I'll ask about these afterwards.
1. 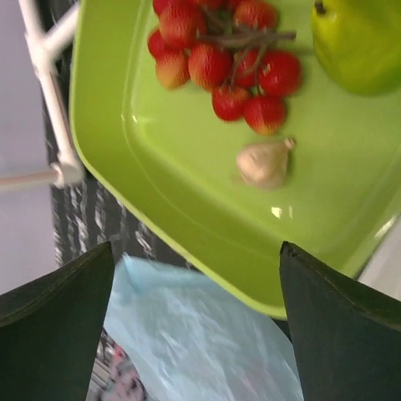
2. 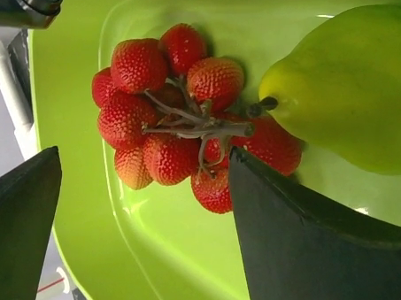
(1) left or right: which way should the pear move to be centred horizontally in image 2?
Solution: Left.
